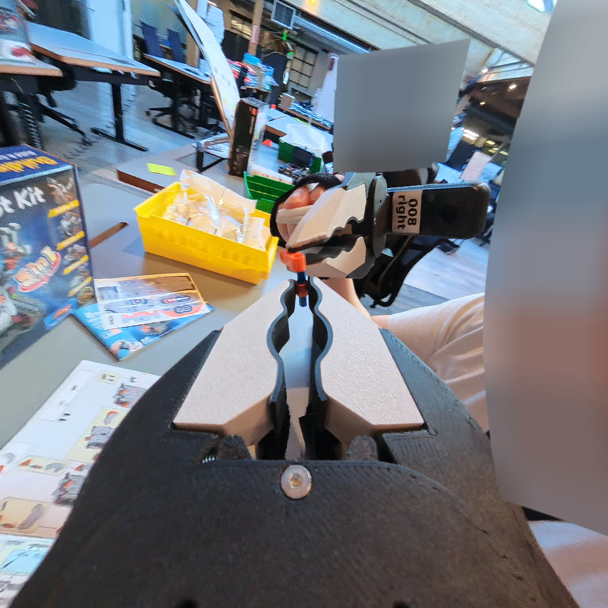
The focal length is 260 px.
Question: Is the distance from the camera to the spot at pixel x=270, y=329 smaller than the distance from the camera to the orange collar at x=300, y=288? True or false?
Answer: true

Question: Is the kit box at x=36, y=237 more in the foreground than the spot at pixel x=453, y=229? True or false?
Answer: false

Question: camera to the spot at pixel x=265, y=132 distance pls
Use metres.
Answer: 1.736

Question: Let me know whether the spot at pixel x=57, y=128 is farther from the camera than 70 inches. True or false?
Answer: true

